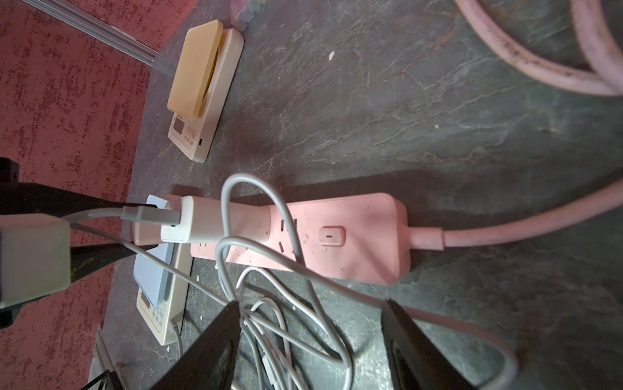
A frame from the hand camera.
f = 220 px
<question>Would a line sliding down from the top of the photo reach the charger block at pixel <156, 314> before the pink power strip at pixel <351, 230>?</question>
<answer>no</answer>
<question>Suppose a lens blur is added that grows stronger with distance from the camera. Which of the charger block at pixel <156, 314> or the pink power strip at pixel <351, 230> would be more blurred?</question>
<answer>the charger block</answer>
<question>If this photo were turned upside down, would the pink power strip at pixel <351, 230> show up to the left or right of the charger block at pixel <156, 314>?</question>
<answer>left</answer>
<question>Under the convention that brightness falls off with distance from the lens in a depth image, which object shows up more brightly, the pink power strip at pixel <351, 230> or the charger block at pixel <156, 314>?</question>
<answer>the pink power strip</answer>
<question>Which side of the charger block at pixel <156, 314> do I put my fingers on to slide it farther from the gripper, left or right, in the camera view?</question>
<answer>right</answer>
